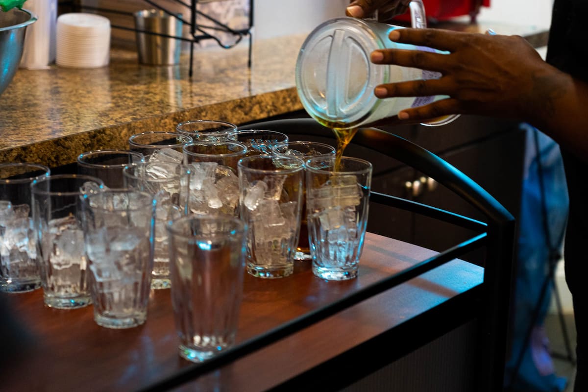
Depth reading at the tall clear tumbler @ (206, 282)? Roughly is fine.
About 100 centimetres.
I'd like to know the width of the jar lid @ (339, 72). Roughly is fine.
About 13 centimetres.
Give me the width of the tall clear tumbler @ (206, 282), please. Roughly is fine.
About 6 centimetres.
How long is the tall clear tumbler @ (206, 282) from one end to the other? Roughly is fine.
About 13 centimetres.
Please compute the straight-line distance between the jar lid @ (339, 72) and the glass with amber liquid @ (304, 155). Roughly is fine.
About 10 centimetres.
